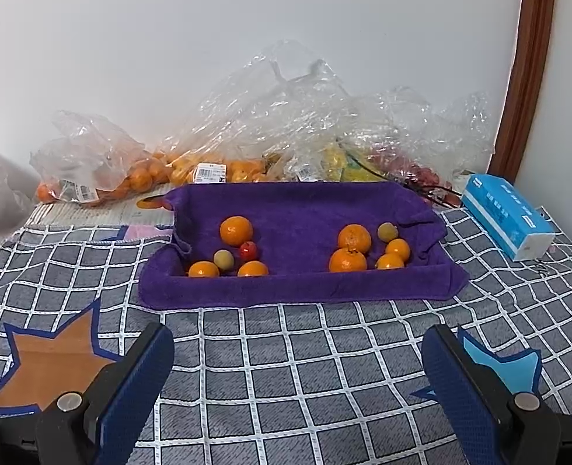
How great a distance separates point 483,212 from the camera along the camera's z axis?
1.673ft

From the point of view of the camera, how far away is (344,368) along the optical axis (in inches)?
12.56

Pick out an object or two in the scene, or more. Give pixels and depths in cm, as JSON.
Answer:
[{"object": "blue tissue pack", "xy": [508, 215], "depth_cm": 45.8}, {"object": "orange star", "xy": [53, 363], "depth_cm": 28.5}, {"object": "checked cloth", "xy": [304, 409], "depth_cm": 27.8}, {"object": "purple towel", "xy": [297, 287], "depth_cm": 37.6}]

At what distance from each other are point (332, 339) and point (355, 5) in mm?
543

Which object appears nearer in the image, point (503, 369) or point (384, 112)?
point (503, 369)

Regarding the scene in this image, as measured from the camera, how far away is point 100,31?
0.483m

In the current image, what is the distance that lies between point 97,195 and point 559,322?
0.672 meters

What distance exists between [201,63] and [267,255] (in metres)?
0.356

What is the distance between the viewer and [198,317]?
1.181ft

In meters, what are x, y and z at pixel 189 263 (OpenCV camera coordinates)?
(-0.114, 0.036, 0.413)

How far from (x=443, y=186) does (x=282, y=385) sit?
1.512 feet

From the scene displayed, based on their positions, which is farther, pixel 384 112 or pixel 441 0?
pixel 441 0

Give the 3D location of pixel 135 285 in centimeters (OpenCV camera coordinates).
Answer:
(-17.1, 6.0, 37.9)

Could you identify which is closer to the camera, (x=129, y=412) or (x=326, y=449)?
(x=129, y=412)

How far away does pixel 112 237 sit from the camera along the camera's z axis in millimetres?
455

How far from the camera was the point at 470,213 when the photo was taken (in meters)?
0.538

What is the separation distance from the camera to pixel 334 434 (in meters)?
0.255

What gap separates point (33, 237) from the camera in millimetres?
433
